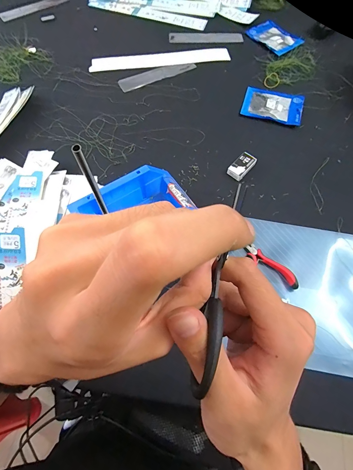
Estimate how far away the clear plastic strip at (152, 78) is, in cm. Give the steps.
Edges: (119, 87), (192, 63)
True size ≈ 19.1 cm
Size in pixels = sqrt((192 - 119)^2 + (87 - 63)^2) = 77 px
Focal length ≈ 260 px
Depth = focal length * true size / size in pixels = 260 * 19.1 / 77 = 64.5 cm
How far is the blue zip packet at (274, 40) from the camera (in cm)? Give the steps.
Edges: (245, 32), (304, 41)
True size ≈ 16.5 cm
Size in pixels = sqrt((304 - 245)^2 + (41 - 32)^2) = 60 px
Depth = focal length * true size / size in pixels = 260 * 16.5 / 60 = 71.5 cm
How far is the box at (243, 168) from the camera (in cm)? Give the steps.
Edges: (251, 155), (231, 177)
True size ≈ 6.1 cm
Size in pixels = sqrt((251 - 231)^2 + (177 - 155)^2) = 30 px
Depth = focal length * true size / size in pixels = 260 * 6.1 / 30 = 52.9 cm
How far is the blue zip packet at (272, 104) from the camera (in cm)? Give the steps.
Edges: (243, 101), (302, 111)
True size ≈ 14.2 cm
Size in pixels = sqrt((302 - 243)^2 + (111 - 101)^2) = 60 px
Depth = focal length * true size / size in pixels = 260 * 14.2 / 60 = 61.5 cm
